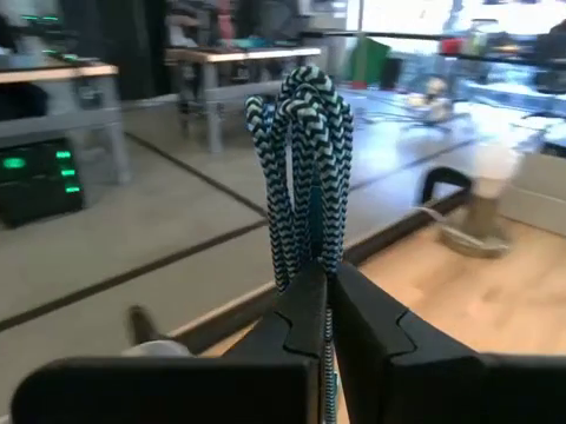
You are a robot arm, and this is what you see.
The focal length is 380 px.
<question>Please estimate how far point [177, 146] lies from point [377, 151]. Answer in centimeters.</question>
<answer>about 192.4 cm</answer>
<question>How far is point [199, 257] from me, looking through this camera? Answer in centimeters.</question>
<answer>about 205.0 cm</answer>
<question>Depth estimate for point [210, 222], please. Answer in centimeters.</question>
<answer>about 240.1 cm</answer>
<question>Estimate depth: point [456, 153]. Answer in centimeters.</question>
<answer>about 353.9 cm</answer>
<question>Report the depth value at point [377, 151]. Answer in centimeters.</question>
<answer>about 359.6 cm</answer>
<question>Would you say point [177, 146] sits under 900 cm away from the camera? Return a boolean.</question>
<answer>true</answer>
